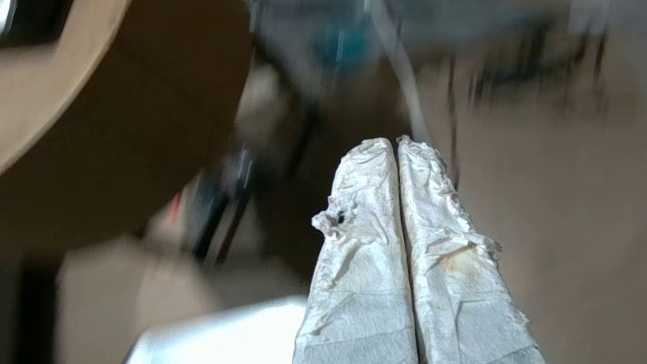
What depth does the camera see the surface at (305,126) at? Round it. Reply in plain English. Roughly 103 cm.
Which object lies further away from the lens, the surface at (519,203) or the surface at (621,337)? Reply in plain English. That's the surface at (519,203).
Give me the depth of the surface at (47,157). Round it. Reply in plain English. Estimated at 36 cm.
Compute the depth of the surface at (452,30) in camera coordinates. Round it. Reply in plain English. I'd say 85 cm.
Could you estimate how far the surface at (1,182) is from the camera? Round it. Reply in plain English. I'd say 36 cm.
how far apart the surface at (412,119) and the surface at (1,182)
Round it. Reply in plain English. I'd say 70 cm.
